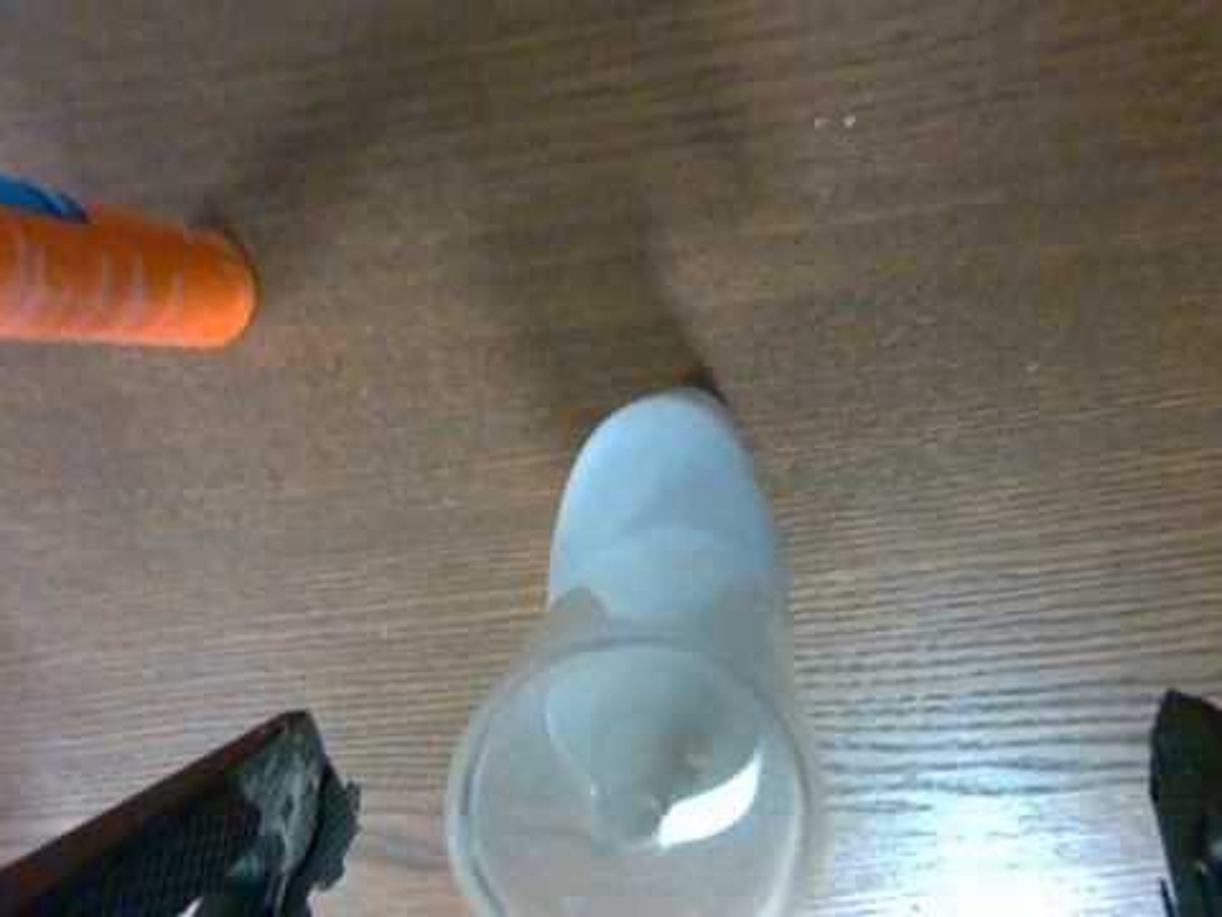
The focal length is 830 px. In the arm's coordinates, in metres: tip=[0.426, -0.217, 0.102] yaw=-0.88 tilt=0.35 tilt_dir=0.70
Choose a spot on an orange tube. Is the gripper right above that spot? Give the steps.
Orange tube: pixel (31, 266)
Spot straight below the gripper: (708, 563)
Offset right in the picture ≈ -0.111 m
Offset up in the picture ≈ 0.062 m
Picture right, in the arm's axes = (cos(yaw), sin(yaw)) = (cos(-0.88), sin(-0.88)) = (0.637, -0.771)
Picture up, in the arm's axes = (-sin(yaw), cos(yaw)) = (0.771, 0.637)
Move = offset right · picture right + offset up · picture up = -0.111 · (0.637, -0.771) + 0.062 · (0.771, 0.637) = (-0.023, 0.125) m
Goal = tip + move = (0.426, -0.217) + (-0.023, 0.125) = (0.403, -0.092) m
Distance to move = √((-0.023)² + 0.125²) = 0.127 m
Lined up (within 0.02 m)? 0.127 ≥ 0.02, so no
